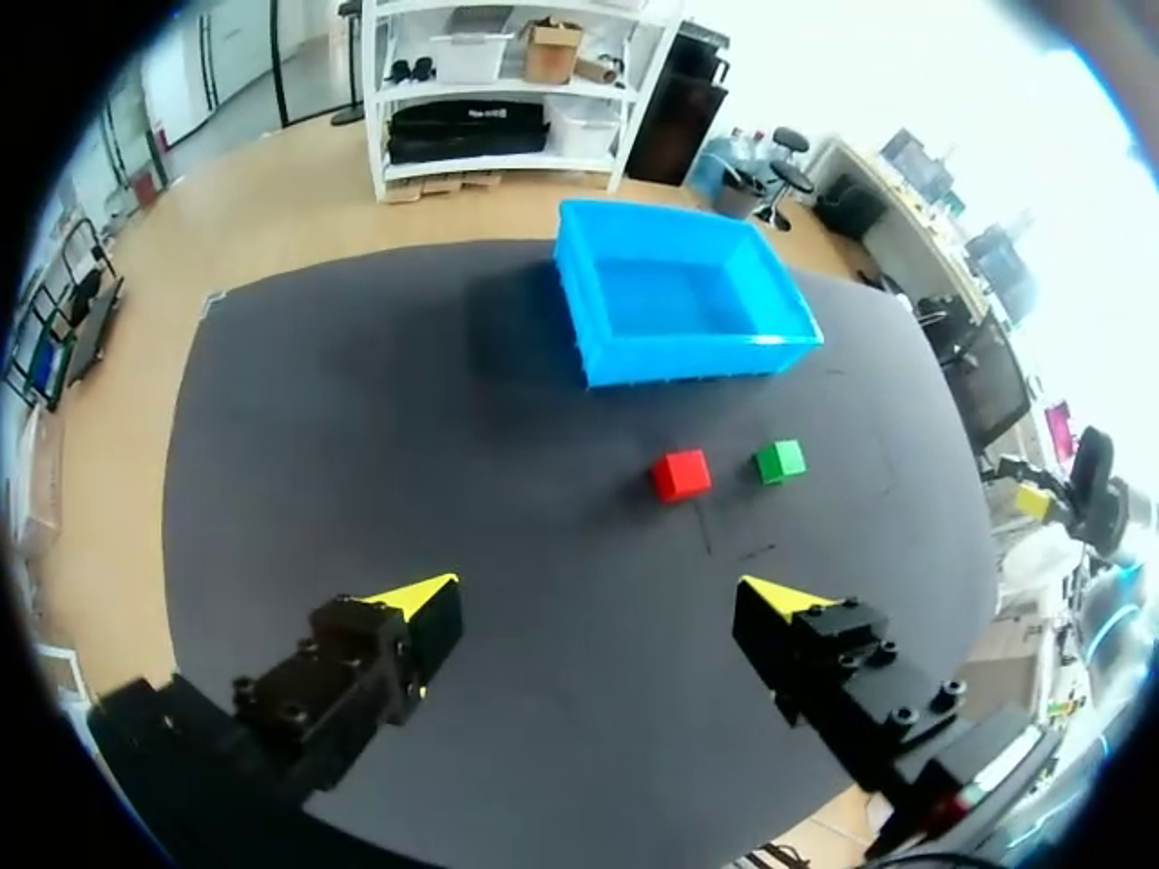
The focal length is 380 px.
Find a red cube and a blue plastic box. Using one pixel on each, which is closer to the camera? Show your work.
Red cube: pixel (681, 478), depth ≈ 26.8 cm
Blue plastic box: pixel (681, 294), depth ≈ 37.1 cm
Compare the depths: 26.8 < 37.1
Answer: red cube
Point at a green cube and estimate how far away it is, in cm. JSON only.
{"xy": [779, 460], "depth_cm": 29.6}
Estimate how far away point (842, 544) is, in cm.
31.5
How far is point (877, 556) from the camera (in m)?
0.322
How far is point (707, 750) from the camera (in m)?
0.219
